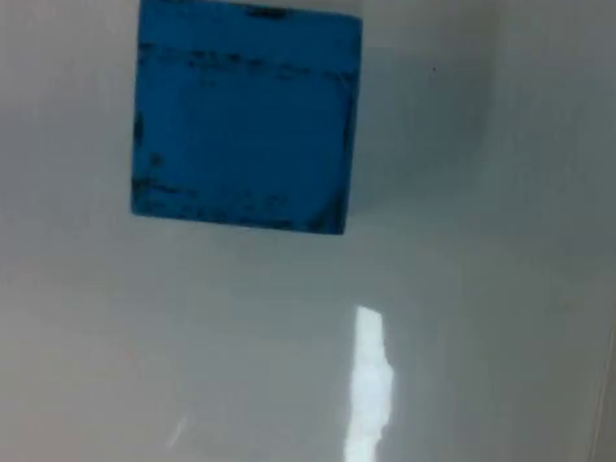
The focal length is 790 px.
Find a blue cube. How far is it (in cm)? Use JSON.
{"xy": [244, 111], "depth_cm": 18.3}
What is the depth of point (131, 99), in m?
0.232
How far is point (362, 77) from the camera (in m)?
0.232
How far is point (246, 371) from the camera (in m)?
0.246
